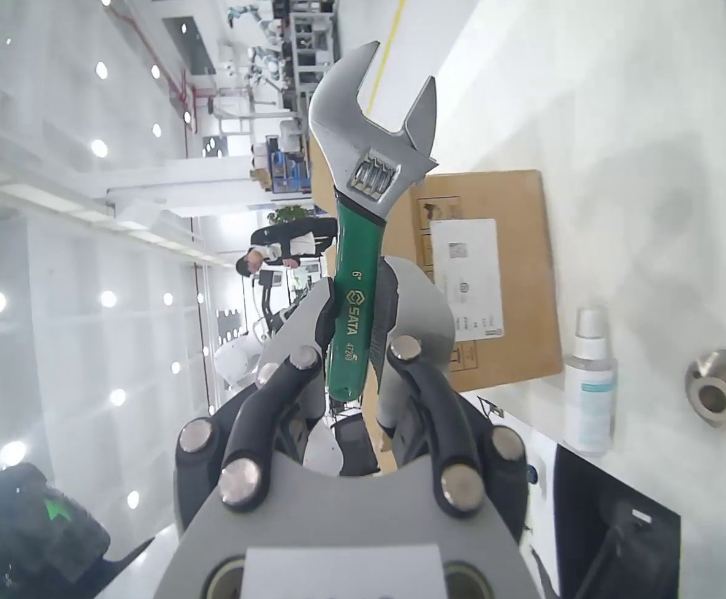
- distance from the adjustable wrench near x=369, y=173 to the surface at x=132, y=28, in feet?
- 26 ft
- Now determine: the adjustable wrench near x=369, y=173 or the surface at x=616, y=137, which is farther from the camera?
- the surface at x=616, y=137
- What's the z-distance of the surface at x=170, y=380 from the camera, in feet?
- 20 ft
- How far is the surface at x=132, y=28 from where the picture was taken, in feet?
- 15 ft
- How far away from the viewer does the surface at x=100, y=151 sit, in feet?
- 14 ft
- Give the depth of the surface at x=400, y=101 relative to the camera. In feet, please.
- 7 ft
